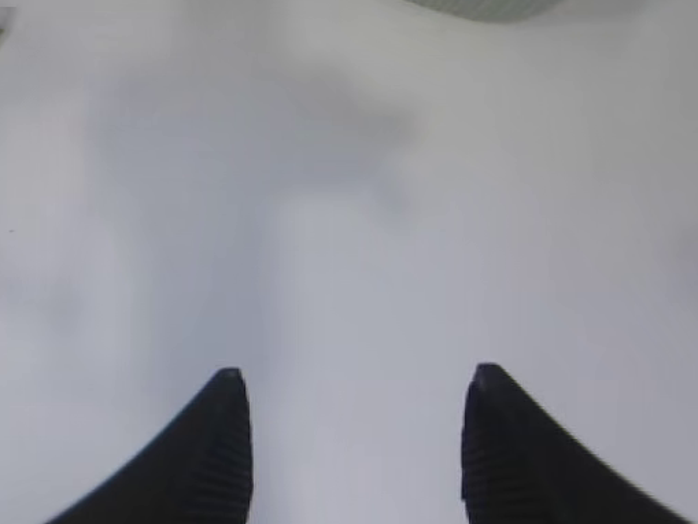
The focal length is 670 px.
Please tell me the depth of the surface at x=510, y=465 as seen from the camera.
approx. 0.092 meters

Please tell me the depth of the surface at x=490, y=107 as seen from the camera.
approx. 0.381 meters

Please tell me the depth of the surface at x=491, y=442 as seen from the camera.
approx. 0.101 meters

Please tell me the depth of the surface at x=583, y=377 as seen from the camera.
approx. 0.372 meters

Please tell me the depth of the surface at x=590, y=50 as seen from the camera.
approx. 0.386 meters

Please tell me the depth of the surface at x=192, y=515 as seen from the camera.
approx. 0.083 meters

